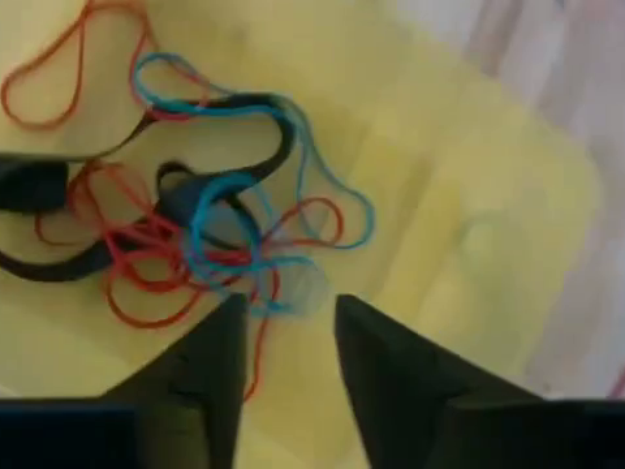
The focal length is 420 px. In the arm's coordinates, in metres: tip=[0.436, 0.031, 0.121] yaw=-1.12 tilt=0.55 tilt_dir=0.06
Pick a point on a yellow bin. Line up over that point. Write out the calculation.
Yellow bin: pixel (478, 183)
Where the gripper would land: (228, 309)
Offset right in the picture: about 0.143 m
Offset up in the picture: about 0.071 m
Picture right, in the arm's axes = (cos(yaw), sin(yaw)) = (cos(-1.12), sin(-1.12)) = (0.436, -0.900)
Picture up, in the arm's axes = (-sin(yaw), cos(yaw)) = (0.900, 0.436)
Move = offset right * picture right + offset up * picture up = 0.143 * (0.436, -0.900) + 0.071 * (0.900, 0.436) = (0.126, -0.098) m
New position = tip + move = (0.436, 0.031) + (0.126, -0.098) = (0.562, -0.067) m
Distance to move = sqrt(0.126^2 + (-0.098)^2) = 0.160 m
Lined up before moving (within 0.02 m)? 0.160 >= 0.02, so no
